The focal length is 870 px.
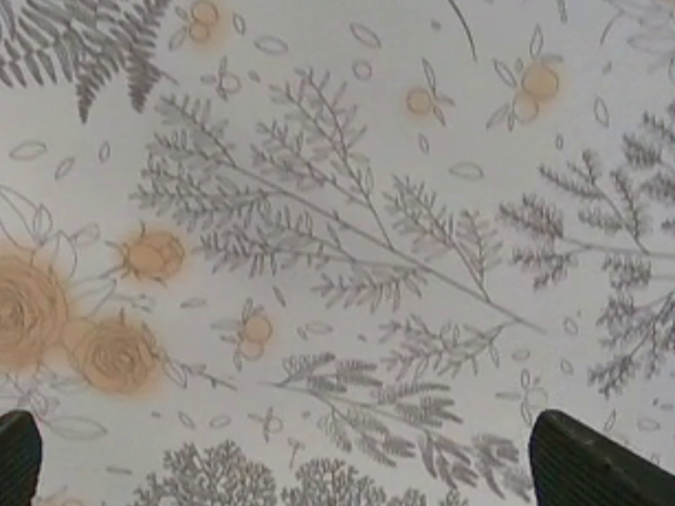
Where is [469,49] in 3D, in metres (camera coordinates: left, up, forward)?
(-0.045, 0.069, 0.303)

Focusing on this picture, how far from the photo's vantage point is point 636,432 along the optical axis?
12.90 inches

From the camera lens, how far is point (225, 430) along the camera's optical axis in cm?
31.3

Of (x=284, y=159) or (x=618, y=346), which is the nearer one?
(x=284, y=159)

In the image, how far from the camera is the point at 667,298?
321 millimetres

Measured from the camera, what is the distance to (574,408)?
0.324 meters

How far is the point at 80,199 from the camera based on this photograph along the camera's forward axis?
0.976 ft

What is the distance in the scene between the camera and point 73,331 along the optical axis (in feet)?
0.994

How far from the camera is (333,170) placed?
0.998ft

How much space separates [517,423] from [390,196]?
0.320 feet

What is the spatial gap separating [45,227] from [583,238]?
191 mm

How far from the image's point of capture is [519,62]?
12.02 inches

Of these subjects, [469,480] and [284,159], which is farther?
[469,480]

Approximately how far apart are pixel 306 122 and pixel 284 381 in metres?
0.093

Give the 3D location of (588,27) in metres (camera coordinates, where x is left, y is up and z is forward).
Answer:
(-0.085, 0.077, 0.306)

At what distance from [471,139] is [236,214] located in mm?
86

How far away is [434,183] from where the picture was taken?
1.011 feet

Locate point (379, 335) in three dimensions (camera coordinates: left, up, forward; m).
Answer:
(-0.015, -0.030, 0.313)

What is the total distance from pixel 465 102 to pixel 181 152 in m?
0.099

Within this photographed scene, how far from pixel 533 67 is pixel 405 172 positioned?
56mm
